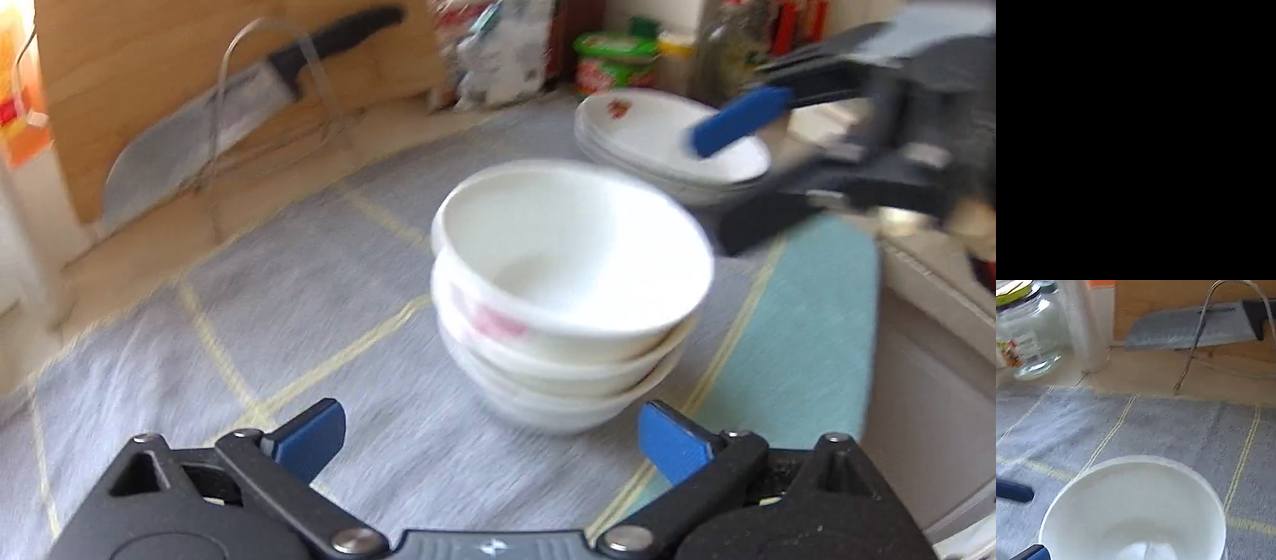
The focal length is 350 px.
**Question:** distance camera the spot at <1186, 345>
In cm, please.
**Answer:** approx. 42.0 cm

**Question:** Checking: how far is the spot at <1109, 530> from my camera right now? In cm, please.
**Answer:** approx. 23.3 cm

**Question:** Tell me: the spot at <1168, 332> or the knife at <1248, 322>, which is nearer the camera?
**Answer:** the knife at <1248, 322>

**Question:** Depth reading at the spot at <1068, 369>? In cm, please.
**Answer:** approx. 55.6 cm

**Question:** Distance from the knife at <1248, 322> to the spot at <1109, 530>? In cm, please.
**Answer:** approx. 26.4 cm

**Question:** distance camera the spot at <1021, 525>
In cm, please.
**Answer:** approx. 31.9 cm

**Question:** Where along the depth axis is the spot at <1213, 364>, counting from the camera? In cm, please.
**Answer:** approx. 47.5 cm

